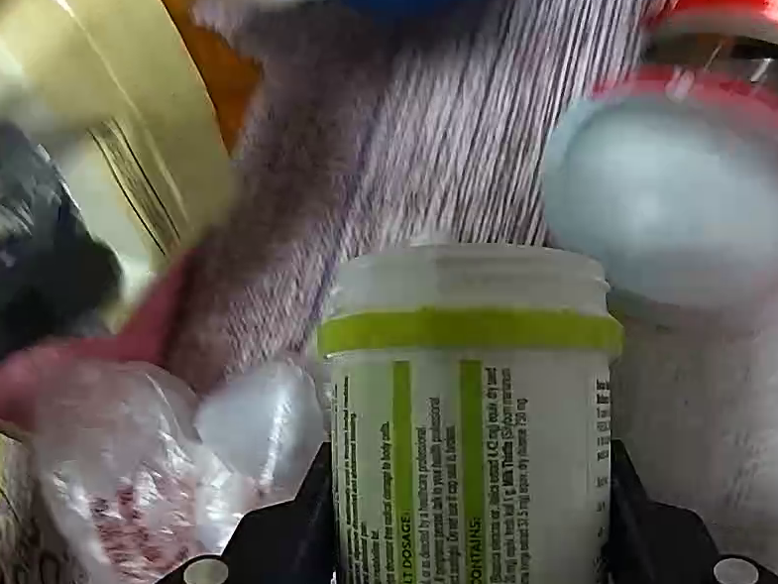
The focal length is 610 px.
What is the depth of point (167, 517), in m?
0.137
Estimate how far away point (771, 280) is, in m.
0.121
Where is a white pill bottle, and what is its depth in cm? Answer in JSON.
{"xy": [468, 359], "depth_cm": 9.2}
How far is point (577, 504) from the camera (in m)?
0.094
